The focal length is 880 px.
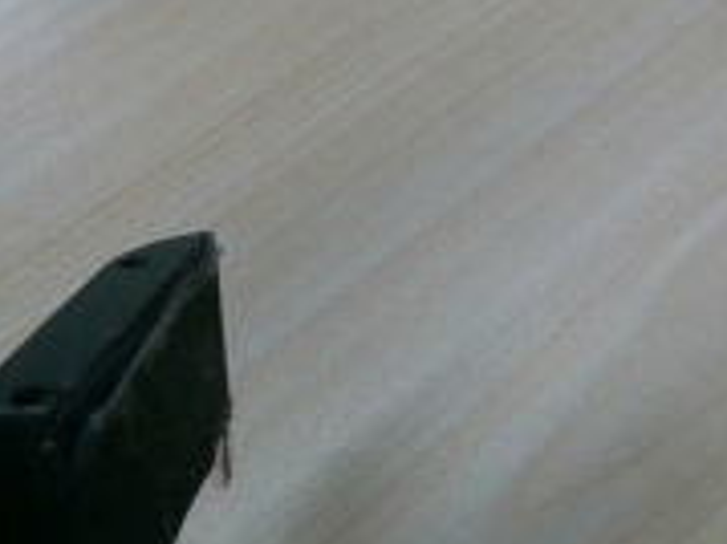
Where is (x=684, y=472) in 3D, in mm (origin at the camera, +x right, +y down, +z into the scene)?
(45, 28, 120)

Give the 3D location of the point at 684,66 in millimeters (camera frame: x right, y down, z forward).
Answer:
(58, -37, 153)

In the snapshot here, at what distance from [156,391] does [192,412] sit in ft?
0.034

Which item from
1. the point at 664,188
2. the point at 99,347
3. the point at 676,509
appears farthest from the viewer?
the point at 664,188

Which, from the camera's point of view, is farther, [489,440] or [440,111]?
[440,111]

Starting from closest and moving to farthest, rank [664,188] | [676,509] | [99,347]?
[99,347]
[676,509]
[664,188]

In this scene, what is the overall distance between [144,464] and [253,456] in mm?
52

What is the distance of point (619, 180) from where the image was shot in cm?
14.4

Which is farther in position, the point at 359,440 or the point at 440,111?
the point at 440,111

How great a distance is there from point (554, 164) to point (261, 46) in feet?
0.200

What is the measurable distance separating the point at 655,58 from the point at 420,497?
8.9cm

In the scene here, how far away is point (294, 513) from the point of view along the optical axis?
126 mm

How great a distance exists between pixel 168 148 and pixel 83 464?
0.098m

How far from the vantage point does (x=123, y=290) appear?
0.282 feet

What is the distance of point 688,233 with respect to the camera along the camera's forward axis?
0.137 meters

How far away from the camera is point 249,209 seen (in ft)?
0.495

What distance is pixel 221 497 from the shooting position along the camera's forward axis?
12.8cm

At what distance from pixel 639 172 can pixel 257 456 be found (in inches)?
2.99

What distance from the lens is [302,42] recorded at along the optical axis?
0.167 m

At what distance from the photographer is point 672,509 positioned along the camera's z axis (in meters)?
0.118

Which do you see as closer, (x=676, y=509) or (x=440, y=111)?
(x=676, y=509)

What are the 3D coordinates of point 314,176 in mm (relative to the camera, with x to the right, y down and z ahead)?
(-8, -16, 152)

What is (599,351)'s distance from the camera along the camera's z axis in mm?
130
